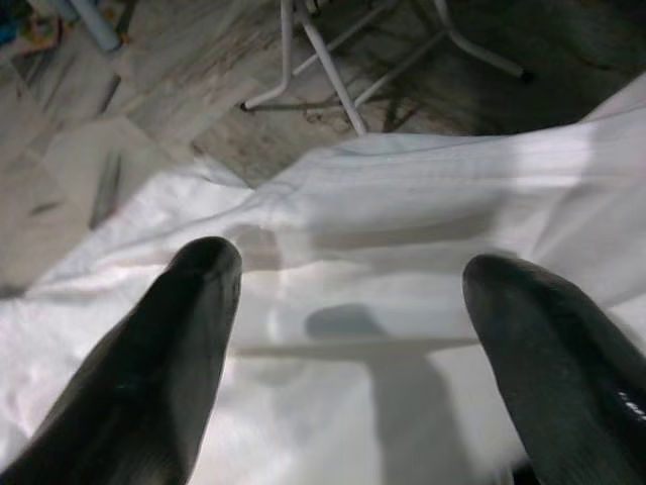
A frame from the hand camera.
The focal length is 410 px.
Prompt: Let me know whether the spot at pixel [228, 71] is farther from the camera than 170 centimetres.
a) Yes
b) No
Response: b

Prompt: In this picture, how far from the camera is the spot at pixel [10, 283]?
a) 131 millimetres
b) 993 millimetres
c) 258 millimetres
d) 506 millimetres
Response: b

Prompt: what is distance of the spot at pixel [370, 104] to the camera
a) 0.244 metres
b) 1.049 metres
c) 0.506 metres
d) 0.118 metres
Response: b

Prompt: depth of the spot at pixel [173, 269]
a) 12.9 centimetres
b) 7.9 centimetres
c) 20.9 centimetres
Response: b

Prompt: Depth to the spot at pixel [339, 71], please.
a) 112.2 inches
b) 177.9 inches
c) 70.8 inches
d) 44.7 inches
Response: d

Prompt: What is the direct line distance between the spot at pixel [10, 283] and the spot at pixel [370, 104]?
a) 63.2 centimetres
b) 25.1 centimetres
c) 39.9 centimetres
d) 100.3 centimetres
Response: d

